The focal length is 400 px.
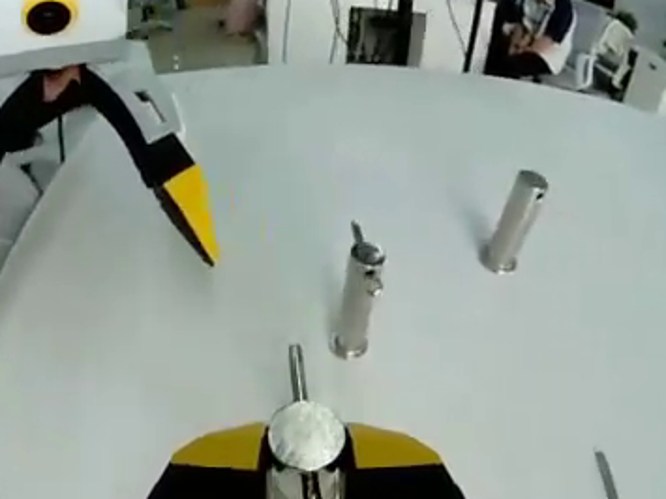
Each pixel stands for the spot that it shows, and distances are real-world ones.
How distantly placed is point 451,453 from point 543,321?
0.103m

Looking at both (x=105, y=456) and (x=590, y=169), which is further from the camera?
(x=590, y=169)

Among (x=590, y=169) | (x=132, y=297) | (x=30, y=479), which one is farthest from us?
(x=590, y=169)

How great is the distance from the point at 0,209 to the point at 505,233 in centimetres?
35.9

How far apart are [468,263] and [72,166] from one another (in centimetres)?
33.5

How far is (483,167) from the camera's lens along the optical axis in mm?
331

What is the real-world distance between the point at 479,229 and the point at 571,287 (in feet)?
0.255

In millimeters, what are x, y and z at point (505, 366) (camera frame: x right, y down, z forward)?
(91, 60, 187)

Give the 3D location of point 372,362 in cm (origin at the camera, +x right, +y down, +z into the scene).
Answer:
(2.0, 5.4, 18.5)

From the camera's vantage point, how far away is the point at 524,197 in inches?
7.97

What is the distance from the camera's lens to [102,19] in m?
0.140

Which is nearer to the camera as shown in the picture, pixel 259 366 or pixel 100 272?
pixel 259 366

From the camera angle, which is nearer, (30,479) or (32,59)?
(30,479)

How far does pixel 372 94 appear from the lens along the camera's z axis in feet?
1.428

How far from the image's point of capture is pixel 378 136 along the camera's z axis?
0.357m

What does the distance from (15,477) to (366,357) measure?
7.08 inches

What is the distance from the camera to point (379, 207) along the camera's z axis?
0.903 ft

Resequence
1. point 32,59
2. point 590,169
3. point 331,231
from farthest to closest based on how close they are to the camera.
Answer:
point 590,169 → point 331,231 → point 32,59

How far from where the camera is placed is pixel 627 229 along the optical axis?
291 mm

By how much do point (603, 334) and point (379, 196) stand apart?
0.184 metres

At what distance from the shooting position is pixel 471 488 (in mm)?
140

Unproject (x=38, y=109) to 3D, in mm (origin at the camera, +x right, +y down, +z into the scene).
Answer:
(-163, -81, 168)

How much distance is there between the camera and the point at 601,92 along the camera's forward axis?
267.3cm
